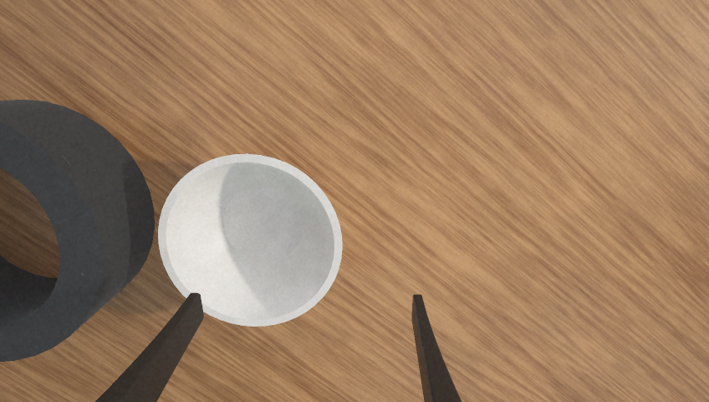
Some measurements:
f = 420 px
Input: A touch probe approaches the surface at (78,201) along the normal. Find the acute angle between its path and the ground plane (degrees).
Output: 90°.
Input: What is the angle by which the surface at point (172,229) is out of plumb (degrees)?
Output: 16°.
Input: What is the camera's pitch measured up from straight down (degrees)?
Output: 15°.
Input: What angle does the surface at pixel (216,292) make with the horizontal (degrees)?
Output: 65°.
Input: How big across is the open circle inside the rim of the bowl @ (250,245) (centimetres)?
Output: 7 cm.
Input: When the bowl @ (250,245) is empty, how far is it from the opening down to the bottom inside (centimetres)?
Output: 3 cm.
